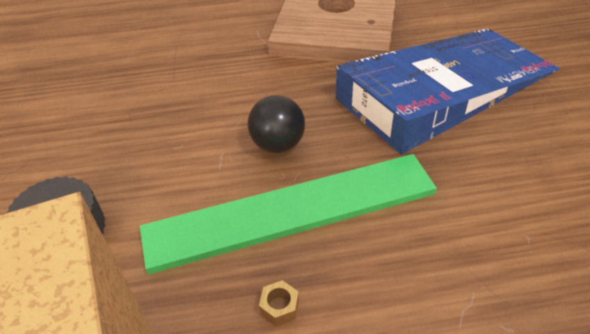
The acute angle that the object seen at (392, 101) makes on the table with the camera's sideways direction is 33°.
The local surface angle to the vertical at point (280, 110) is 66°.
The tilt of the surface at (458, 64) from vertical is 80°.
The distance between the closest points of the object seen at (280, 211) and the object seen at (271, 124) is 2.8 cm.
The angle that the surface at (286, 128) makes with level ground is 61°.
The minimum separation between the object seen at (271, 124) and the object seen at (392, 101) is 4.5 cm.
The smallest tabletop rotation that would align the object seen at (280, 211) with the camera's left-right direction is 18°.
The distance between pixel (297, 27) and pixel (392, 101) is 14.0 cm.
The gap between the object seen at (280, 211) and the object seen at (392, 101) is 0.7 cm.
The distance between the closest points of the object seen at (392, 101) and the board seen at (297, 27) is 0.9 cm.
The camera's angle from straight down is 44°.
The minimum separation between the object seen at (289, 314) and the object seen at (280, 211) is 3.5 cm.
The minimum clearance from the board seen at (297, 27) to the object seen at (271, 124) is 8.8 cm.
